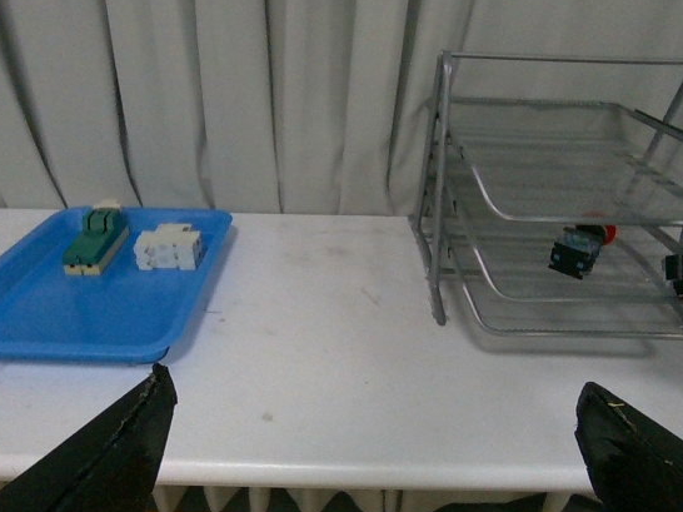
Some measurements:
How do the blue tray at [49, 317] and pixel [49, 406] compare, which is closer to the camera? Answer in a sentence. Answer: Pixel [49, 406] is closest.
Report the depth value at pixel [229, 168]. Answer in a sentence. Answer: The depth is 71.8 centimetres.
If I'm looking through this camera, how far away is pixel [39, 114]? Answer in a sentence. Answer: Pixel [39, 114] sits about 67.2 centimetres away.
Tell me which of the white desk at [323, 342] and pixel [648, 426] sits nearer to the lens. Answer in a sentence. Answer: Pixel [648, 426] is the nearer one.
